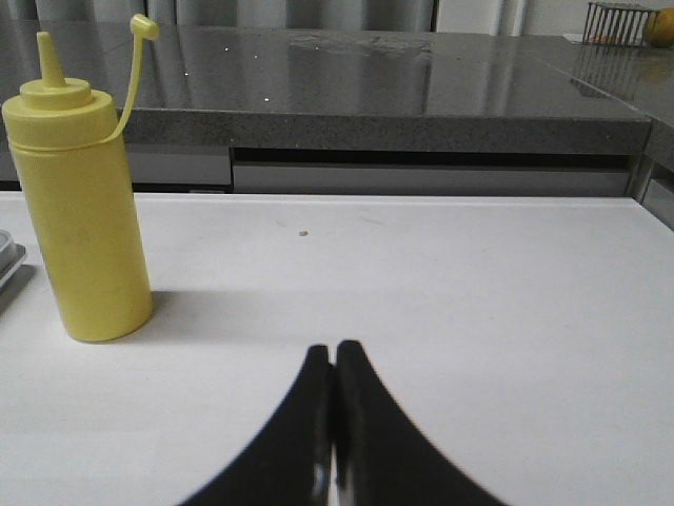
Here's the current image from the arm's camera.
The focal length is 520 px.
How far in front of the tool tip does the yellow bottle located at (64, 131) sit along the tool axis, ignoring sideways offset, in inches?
~7.8 in
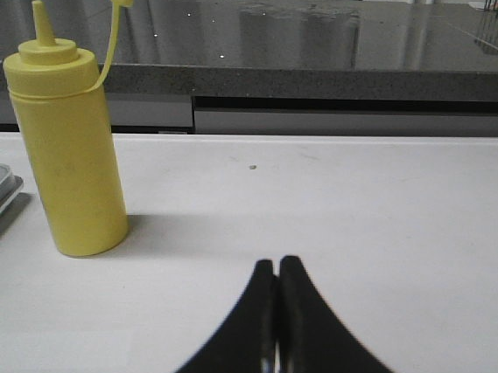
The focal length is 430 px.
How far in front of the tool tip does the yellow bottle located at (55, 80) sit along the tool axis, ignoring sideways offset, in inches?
~7.8 in
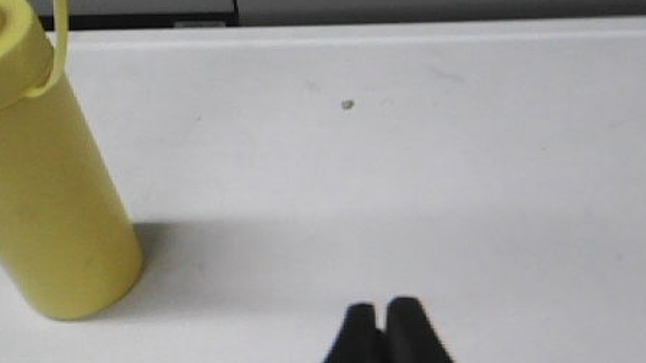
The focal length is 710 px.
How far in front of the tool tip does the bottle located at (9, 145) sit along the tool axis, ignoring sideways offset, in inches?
~6.3 in
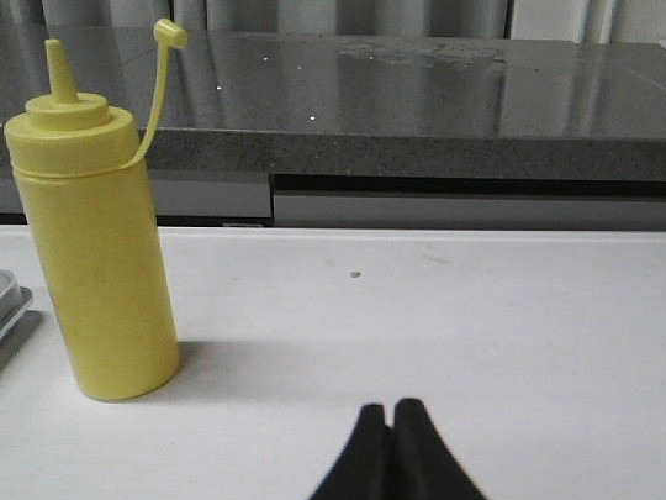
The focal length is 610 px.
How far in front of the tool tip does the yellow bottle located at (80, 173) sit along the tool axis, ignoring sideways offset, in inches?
~7.9 in
